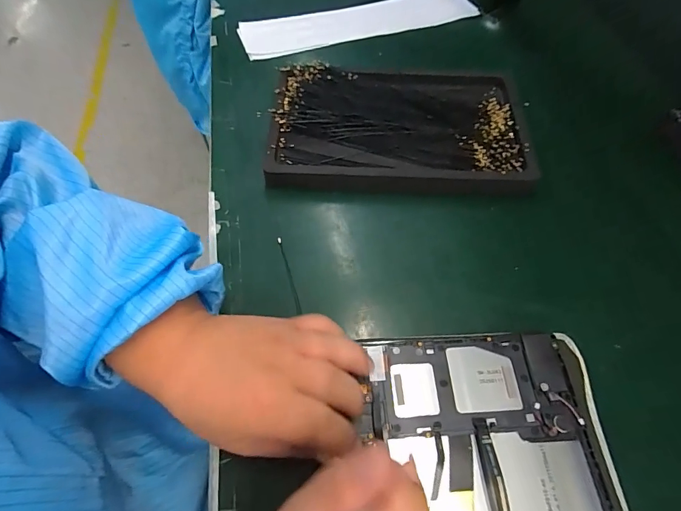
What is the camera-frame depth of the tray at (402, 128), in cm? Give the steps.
Edges: (270, 123), (528, 135)
Physical span across the view ~ 25.5 cm
Span in the image = sqrt((528 - 270)**2 + (135 - 123)**2) = 258 px
Focal length ~ 400 px
Depth = focal length * physical span / span in the image = 400 * 25.5 / 258 = 39.5 cm
